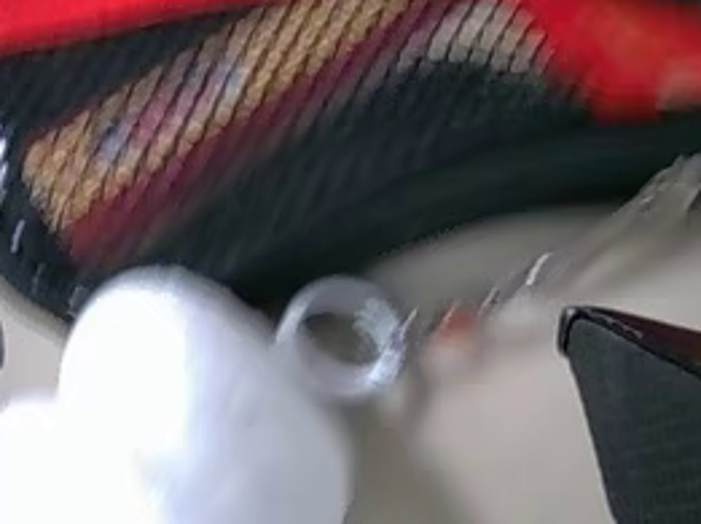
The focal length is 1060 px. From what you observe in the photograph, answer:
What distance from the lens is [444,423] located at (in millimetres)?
201

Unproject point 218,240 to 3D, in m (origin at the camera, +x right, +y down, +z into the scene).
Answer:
(-0.024, -0.004, 0.189)

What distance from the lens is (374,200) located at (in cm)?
19.1

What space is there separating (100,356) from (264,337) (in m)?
0.03

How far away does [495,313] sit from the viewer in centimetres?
20.8

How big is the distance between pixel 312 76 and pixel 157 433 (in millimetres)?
74

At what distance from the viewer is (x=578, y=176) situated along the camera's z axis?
194 millimetres

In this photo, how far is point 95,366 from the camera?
171mm

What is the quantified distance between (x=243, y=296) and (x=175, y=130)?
0.03 m

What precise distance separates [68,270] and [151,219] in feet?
0.06

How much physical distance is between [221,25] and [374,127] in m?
0.04

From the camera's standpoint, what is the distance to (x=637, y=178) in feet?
0.64

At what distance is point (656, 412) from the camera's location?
9.3 cm

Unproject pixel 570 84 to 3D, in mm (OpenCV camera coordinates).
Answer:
(38, -31, 197)

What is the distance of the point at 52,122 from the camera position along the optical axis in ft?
0.66

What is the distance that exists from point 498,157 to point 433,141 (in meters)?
0.01

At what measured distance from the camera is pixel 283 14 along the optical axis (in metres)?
0.20

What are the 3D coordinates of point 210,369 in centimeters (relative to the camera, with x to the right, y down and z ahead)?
(-2.3, 1.7, 17.1)
